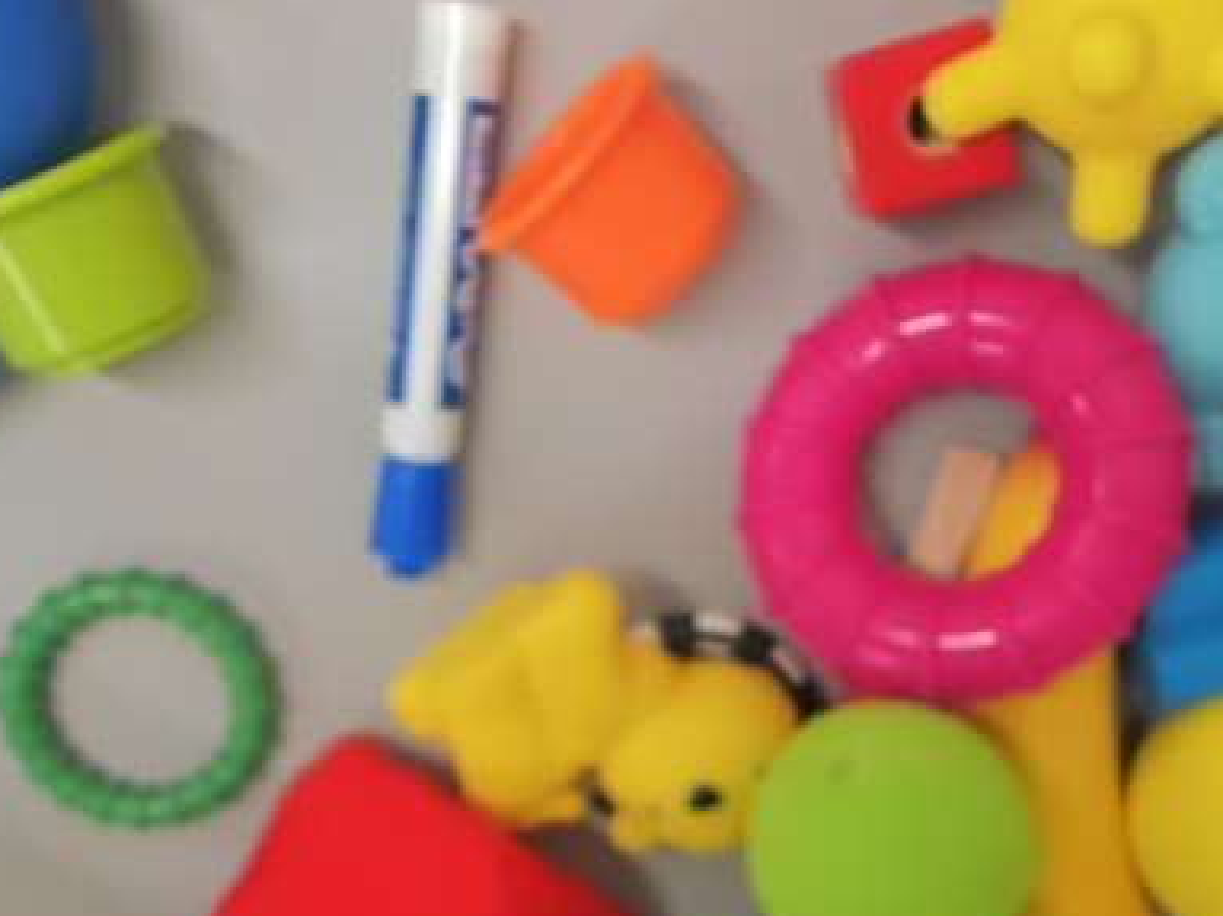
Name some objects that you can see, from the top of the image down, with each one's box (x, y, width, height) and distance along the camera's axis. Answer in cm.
blue whiteboard marker: [370, 0, 144, 578]; 33.2 cm
orange cup: [479, 54, 255, 268]; 32.1 cm
pink ring toy: [741, 255, 450, 450]; 32.7 cm
yellow rubber toy: [390, 571, 408, 281]; 35.9 cm

